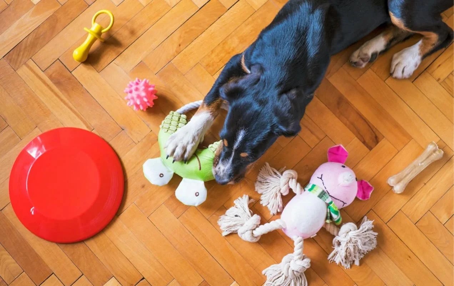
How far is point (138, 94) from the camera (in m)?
2.096
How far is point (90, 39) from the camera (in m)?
2.154
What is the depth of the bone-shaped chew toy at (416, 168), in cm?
220.7
